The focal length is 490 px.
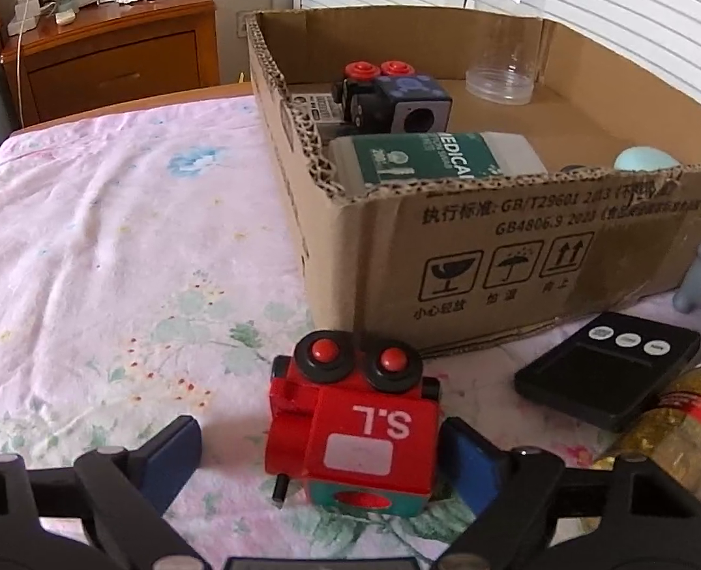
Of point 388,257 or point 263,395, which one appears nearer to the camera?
point 388,257

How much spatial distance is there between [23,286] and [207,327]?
10.3cm

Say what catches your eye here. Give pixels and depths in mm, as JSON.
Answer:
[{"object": "red toy train", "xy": [353, 437], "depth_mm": 126}]

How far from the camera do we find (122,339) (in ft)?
0.588

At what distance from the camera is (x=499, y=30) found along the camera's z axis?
318 millimetres

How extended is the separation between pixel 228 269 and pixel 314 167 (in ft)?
0.311

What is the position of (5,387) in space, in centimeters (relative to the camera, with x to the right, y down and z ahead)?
(-13.9, 4.0, 15.6)

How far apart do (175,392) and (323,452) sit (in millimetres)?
70

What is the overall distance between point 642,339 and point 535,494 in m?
0.121

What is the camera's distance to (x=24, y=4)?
79.8cm

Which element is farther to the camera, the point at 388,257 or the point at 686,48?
the point at 686,48

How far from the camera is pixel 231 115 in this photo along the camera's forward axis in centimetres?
31.8

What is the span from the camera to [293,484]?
14.4 centimetres

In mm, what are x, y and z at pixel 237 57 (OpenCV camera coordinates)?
(-348, -728, 1395)

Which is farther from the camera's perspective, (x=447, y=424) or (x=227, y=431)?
(x=227, y=431)

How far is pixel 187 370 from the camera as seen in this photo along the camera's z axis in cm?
17.1

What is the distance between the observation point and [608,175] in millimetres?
139

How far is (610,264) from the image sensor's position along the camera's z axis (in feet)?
0.571
